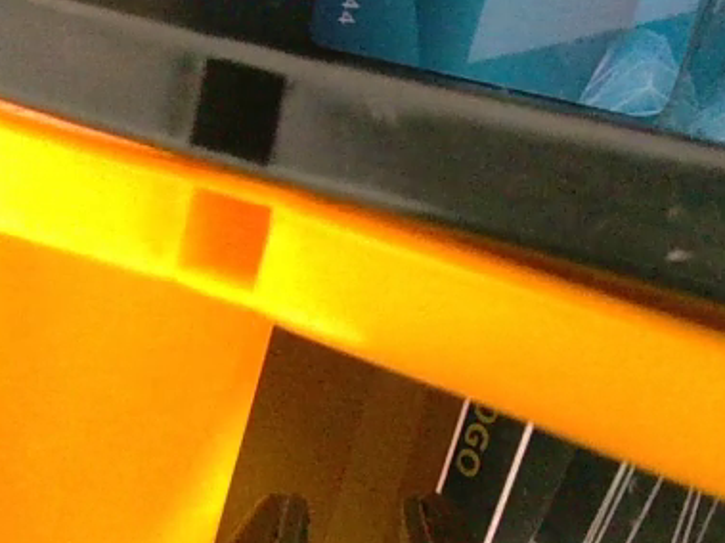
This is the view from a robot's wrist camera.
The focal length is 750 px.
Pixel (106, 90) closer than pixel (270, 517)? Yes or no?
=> Yes
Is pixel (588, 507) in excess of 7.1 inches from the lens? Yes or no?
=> No
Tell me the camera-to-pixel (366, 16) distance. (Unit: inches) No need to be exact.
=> The camera is 5 inches from pixel (366, 16).
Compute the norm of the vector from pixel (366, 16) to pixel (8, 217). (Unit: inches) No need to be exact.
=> Around 3 inches.
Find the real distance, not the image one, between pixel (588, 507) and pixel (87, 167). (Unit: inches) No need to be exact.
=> 4 inches
